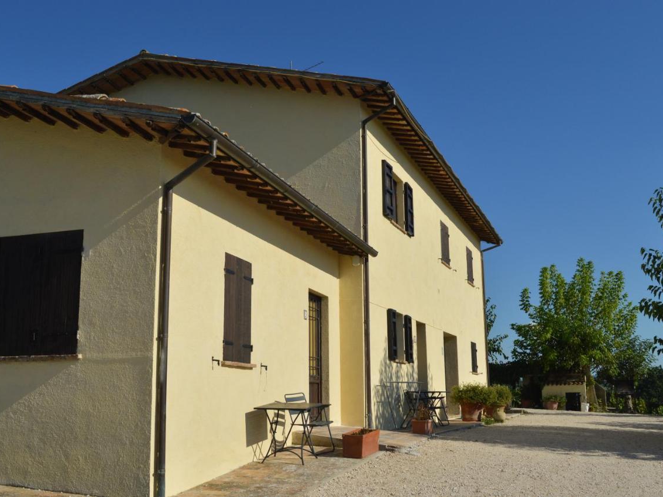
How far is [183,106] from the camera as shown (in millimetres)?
11891

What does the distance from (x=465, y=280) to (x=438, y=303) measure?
327 centimetres

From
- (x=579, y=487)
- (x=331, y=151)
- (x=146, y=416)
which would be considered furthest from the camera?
(x=331, y=151)

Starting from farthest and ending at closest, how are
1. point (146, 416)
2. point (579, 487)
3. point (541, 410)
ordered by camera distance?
point (541, 410) → point (579, 487) → point (146, 416)

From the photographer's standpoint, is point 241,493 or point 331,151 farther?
point 331,151

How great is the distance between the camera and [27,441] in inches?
241

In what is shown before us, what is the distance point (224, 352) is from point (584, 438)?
743 cm

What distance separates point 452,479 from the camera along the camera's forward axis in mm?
7223

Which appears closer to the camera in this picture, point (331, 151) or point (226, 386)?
point (226, 386)

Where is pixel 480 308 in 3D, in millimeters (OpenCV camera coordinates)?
(4486, 1803, 20330)

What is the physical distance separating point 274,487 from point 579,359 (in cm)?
2214

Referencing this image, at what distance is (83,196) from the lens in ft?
21.3

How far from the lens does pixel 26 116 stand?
22.1 ft

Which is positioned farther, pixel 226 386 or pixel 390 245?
pixel 390 245

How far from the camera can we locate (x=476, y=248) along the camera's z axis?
67.8 feet

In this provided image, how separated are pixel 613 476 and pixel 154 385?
519 centimetres

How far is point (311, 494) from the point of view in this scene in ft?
20.3

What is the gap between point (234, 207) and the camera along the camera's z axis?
769 cm

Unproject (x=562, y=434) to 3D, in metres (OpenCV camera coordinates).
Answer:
(4.19, 3.39, 12.29)

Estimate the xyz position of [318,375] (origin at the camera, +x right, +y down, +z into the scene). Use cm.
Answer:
(-20, 192, 1024)

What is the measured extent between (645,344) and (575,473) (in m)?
29.5

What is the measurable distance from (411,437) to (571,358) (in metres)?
18.2

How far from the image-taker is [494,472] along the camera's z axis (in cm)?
768
